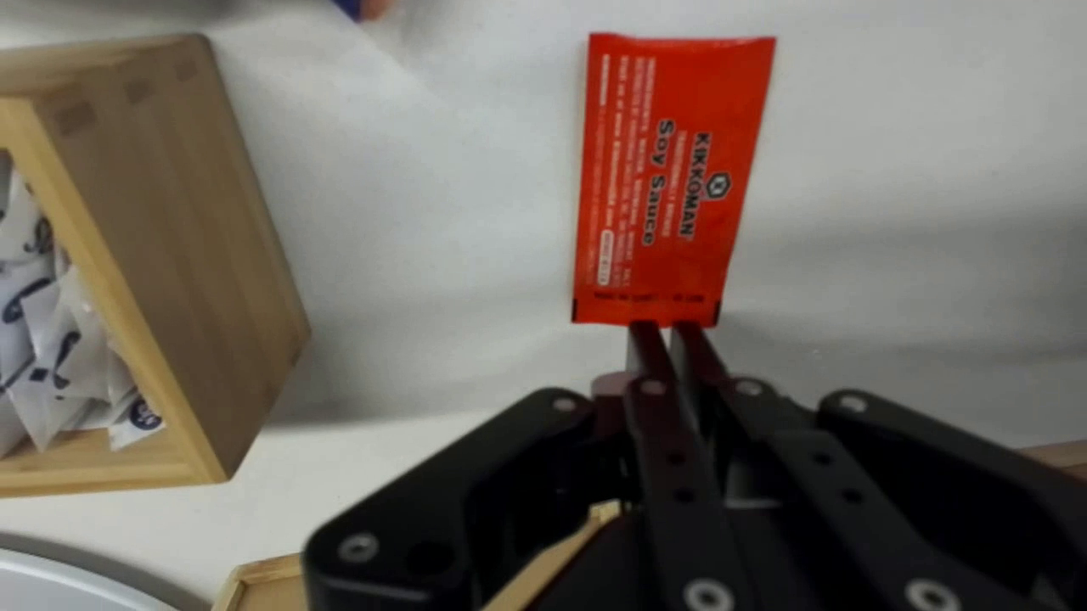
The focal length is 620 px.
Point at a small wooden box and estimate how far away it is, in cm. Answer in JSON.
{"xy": [122, 142], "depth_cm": 11.8}
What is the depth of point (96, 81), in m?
0.112
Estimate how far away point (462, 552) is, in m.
0.087
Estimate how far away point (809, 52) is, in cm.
15.1
